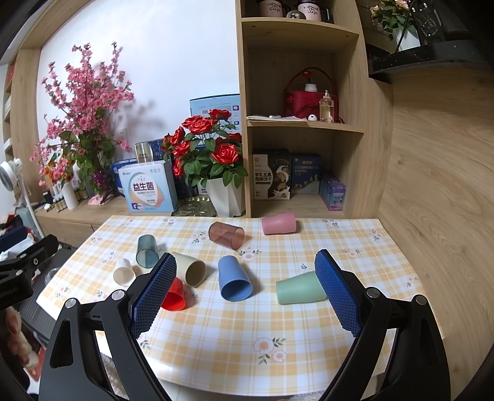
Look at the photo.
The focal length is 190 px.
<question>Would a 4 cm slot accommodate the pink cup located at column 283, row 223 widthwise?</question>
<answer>nope</answer>
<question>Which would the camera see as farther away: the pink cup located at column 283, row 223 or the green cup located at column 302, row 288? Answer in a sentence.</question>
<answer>Of the two, the pink cup located at column 283, row 223 and the green cup located at column 302, row 288, the farther is the pink cup.</answer>
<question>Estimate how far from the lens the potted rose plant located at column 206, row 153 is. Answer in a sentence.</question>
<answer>Measured from the camera, the potted rose plant located at column 206, row 153 is 60.1 cm away.</answer>
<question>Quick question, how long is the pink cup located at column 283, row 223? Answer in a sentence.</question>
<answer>At full length, the pink cup located at column 283, row 223 measures close to 10.8 cm.</answer>
